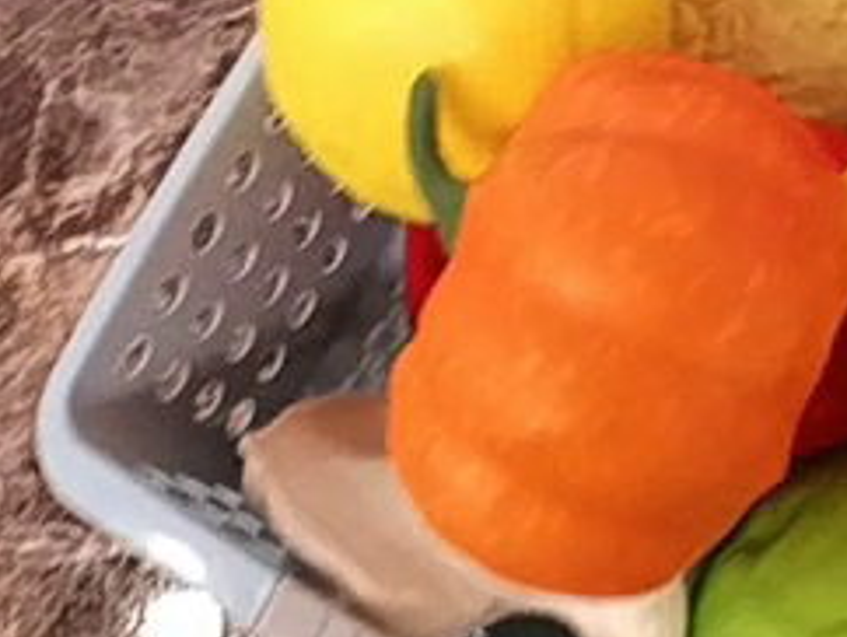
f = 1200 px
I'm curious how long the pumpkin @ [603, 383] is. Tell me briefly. 73 millimetres, roughly.
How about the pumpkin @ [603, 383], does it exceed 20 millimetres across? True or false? True
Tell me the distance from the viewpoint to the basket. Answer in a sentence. The camera is 255 millimetres from the basket.
